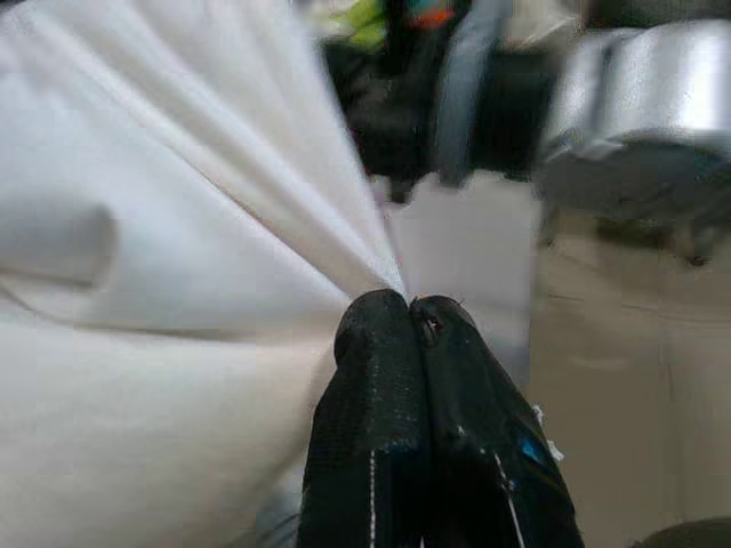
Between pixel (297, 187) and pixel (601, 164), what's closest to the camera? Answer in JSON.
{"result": "pixel (297, 187)"}
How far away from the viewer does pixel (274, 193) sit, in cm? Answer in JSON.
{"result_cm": 10.1}
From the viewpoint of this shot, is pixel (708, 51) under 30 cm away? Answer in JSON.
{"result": true}
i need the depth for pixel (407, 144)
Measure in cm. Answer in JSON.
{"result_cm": 16.3}
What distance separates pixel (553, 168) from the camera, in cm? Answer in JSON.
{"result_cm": 15.5}
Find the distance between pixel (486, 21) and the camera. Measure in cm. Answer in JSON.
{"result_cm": 15.8}
